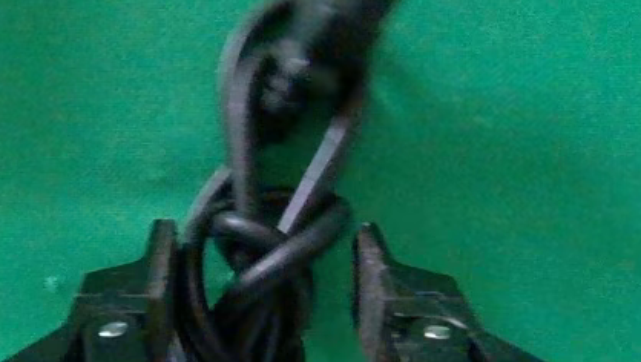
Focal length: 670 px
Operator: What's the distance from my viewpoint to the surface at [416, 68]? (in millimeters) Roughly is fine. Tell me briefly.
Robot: Close to 206 mm.
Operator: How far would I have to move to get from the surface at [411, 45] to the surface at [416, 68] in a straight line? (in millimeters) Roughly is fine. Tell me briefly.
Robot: Estimated: 7 mm.
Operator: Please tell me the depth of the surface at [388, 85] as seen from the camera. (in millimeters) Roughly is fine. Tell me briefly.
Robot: 206 mm from the camera.
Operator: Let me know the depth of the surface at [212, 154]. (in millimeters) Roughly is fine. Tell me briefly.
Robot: Roughly 200 mm from the viewpoint.
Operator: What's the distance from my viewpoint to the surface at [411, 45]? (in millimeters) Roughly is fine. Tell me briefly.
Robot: 206 mm or so.
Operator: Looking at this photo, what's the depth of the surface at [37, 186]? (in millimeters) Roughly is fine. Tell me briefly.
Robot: 197 mm, roughly.
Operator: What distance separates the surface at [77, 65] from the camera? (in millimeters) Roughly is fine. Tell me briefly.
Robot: Estimated at 196 mm.
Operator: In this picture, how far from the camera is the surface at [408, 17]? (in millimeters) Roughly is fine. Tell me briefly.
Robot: The depth is 205 mm.
